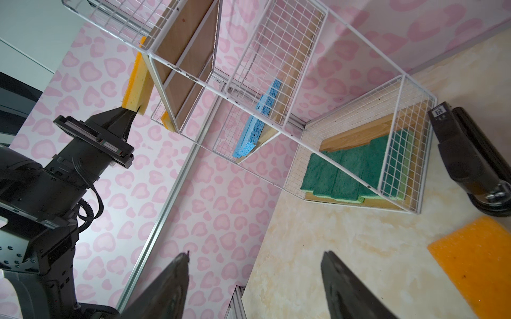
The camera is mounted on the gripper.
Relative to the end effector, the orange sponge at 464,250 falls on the right.
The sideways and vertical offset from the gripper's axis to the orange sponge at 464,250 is 23.3 cm to the right and 8.4 cm down.
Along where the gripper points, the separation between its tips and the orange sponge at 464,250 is 7.0 cm.
